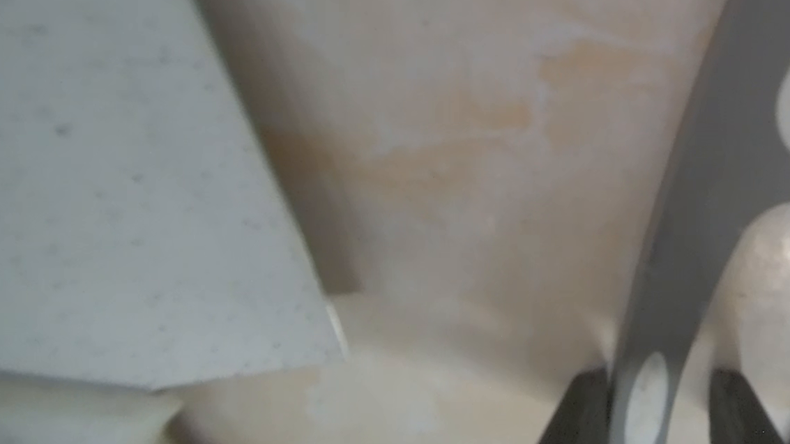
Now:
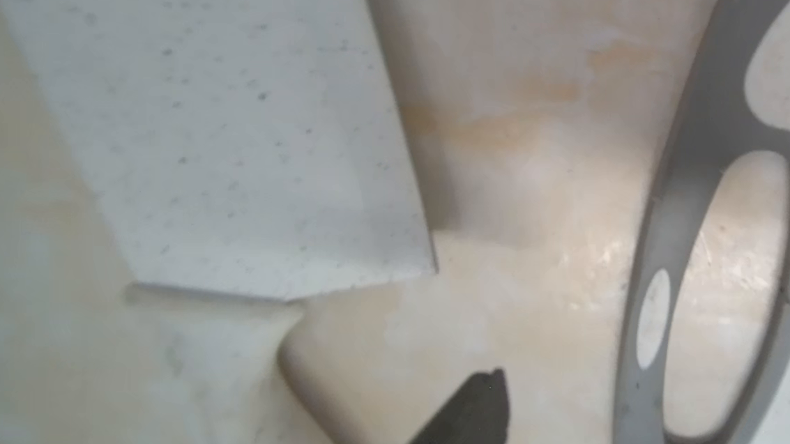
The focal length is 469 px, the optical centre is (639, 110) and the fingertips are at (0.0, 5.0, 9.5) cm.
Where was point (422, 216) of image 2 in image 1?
[317, 287]
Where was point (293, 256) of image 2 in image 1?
[151, 336]
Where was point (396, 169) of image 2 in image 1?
[270, 227]
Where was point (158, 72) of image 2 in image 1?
out of view
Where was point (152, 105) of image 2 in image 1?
out of view
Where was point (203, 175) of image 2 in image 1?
[6, 236]
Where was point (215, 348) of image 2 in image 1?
out of view
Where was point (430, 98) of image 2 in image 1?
[316, 125]
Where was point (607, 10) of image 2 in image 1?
out of view
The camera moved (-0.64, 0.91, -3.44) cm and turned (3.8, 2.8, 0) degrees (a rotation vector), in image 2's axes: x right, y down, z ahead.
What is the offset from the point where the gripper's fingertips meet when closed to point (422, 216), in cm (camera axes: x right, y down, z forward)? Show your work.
Match in image 1: (317, 287)
Lens distortion: small
With the camera's turn undone = (317, 287) rotated by (-3.8, -2.8, 0) degrees = (272, 331)
Shift in x = 272 - 422 = -150 px
Pixels from centre = 272 - 639 = -367 px
Depth = (focal length × move right - pixels from centre × move ahead) / shift = (469 × (-0.64) - (-367) × (-3.44)) / (-150) = (-300.16 - 1262.48) / (-150) = -1562.64 / (-150) = 10.4 cm
Right of the camera ≈ -4.8 cm
Down from the camera ≈ 2.2 cm
Offset = (right, down, depth) - fingertips = (-4.8, 2.2, 10.4) - (0.0, 5.0, 9.5) = (-4.8, -2.8, 0.9) cm
Would closing now pinch that exact spot? no
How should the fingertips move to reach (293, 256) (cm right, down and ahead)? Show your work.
Match in image 1: (151, 336)
Lens distortion: small
With the camera's turn undone = (151, 336) rotated by (-3.8, -2.8, 0) degrees = (81, 390)
Shift in x = 81 - 293 = -212 px
Pixels from centre = 81 - 639 = -558 px
Depth = (focal length × move right - pixels from centre × move ahead) / shift = (469 × (-0.64) - (-558) × (-3.44)) / (-212) = (-300.16 - 1919.52) / (-212) = -2219.68 / (-212) = 10.5 cm
Right of the camera ≈ -7.8 cm
Down from the camera ≈ 3.1 cm
Offset = (right, down, depth) - fingertips = (-7.8, 3.1, 10.5) - (0.0, 5.0, 9.5) = (-7.8, -1.9, 1.0) cm
Would closing now pinch that exact spot? no
